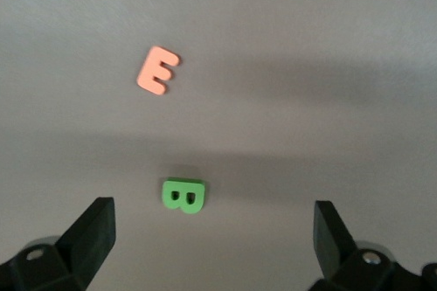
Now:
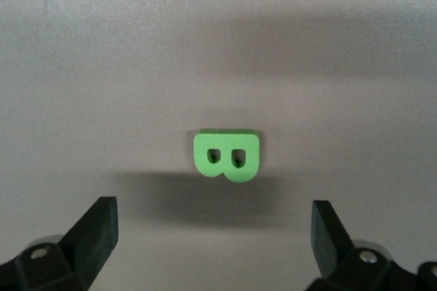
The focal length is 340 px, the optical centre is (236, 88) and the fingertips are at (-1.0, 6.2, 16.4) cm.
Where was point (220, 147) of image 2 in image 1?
[180, 190]
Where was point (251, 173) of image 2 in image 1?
[197, 208]
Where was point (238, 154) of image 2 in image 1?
[190, 195]
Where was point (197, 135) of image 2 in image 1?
[165, 181]
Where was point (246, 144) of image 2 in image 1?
[196, 189]
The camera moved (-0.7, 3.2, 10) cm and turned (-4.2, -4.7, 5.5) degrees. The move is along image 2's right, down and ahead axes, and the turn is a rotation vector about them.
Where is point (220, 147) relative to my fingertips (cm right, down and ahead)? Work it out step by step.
Same point in image 1: (180, 190)
Lens distortion: small
With the camera's turn undone = (180, 190) rotated by (4.2, 4.7, -5.5) degrees = (218, 166)
Disparity in y = 166 - 147 = 19 px
Pixels from centre = 166 - 88 = 78 px
Depth = (focal length * move down - pixels from centre * move ahead) / disparity = (340 * 3.2 - 78 * 10) / 19 = (1088 - 780) / 19 = 308 / 19 = 16.2 cm
Right of the camera = (x - centre x) * depth / focal length = (220 - 236) * 16.2 / 340 = -0.8 cm
Down from the camera = (y - centre y) * depth / focal length = (147 - 88) * 16.2 / 340 = 2.8 cm
From the fingertips = (right, down, depth) - fingertips = (-0.8, 2.8, 16.2) - (-1.0, 6.2, 16.4) = (0.2, -3.4, -0.2) cm
Between the fingers? no
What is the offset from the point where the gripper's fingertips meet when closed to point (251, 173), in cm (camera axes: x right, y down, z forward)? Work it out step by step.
Same point in image 1: (197, 208)
Lens distortion: small
With the camera's turn undone = (197, 208) rotated by (4.2, 4.7, -5.5) degrees = (236, 182)
Disparity in x = 236 - 251 = -15 px
Pixels from centre = 236 - 236 = 0 px
Depth = (focal length * move right - pixels from centre * move ahead) / disparity = (340 * (-0.7) - 0 * 10) / (-15) = (-238 - 0) / (-15) = -238 / (-15) = 15.9 cm
Right of the camera = (x - centre x) * depth / focal length = (251 - 236) * 15.9 / 340 = 0.7 cm
Down from the camera = (y - centre y) * depth / focal length = (173 - 88) * 15.9 / 340 = 4.0 cm
From the fingertips = (right, down, depth) - fingertips = (0.7, 4.0, 15.9) - (-1.0, 6.2, 16.4) = (1.7, -2.2, -0.5) cm
Between the fingers? no
